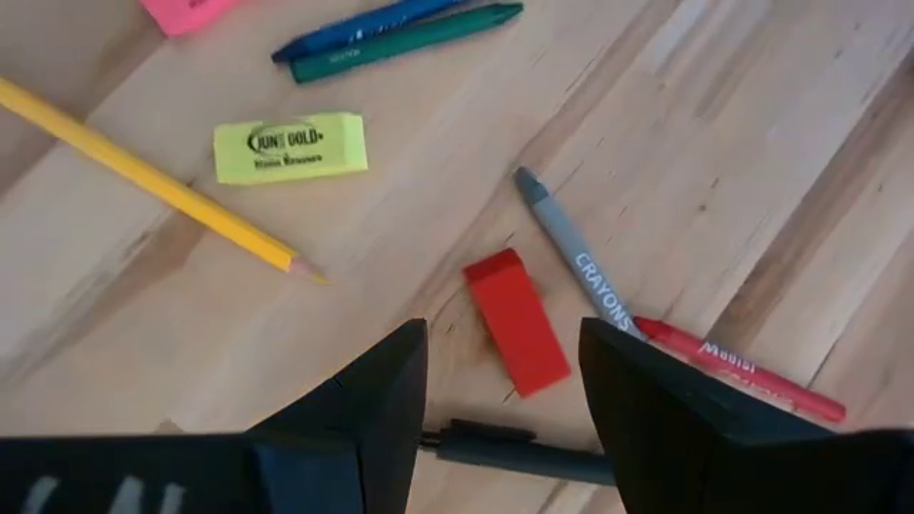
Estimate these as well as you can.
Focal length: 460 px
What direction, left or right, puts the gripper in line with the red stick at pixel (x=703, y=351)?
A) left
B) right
B
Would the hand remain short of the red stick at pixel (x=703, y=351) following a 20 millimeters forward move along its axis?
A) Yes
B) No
A
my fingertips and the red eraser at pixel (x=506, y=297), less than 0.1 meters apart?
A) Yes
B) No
A
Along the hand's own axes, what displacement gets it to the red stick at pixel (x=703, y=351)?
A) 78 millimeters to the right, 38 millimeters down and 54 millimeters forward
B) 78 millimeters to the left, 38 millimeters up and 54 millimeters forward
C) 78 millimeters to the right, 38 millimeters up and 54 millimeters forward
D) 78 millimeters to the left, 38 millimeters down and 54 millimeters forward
A
